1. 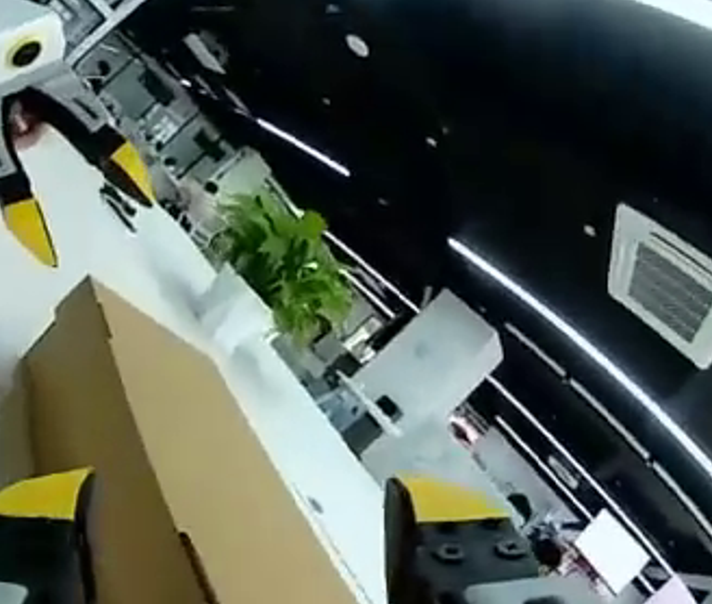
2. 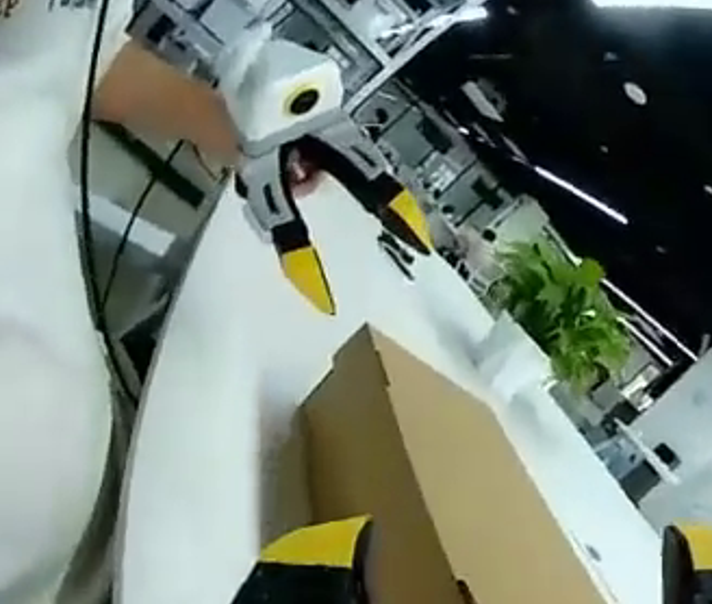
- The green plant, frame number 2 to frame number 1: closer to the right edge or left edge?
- left edge
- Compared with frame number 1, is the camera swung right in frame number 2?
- no
